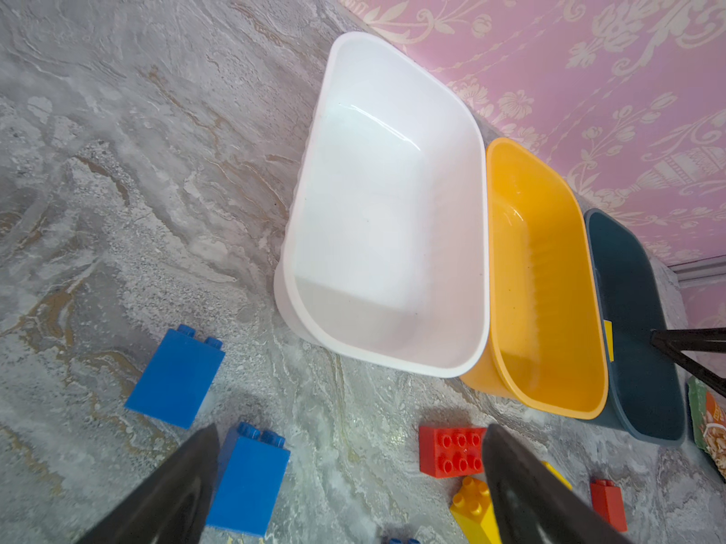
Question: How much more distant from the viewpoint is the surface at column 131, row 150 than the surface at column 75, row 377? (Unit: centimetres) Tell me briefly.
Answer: The surface at column 131, row 150 sits 3.9 centimetres further back.

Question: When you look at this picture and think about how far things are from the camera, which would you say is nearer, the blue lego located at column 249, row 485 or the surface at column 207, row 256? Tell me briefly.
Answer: The nearer one is the blue lego located at column 249, row 485.

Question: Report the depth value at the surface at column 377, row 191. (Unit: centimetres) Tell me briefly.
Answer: The depth is 29.6 centimetres.

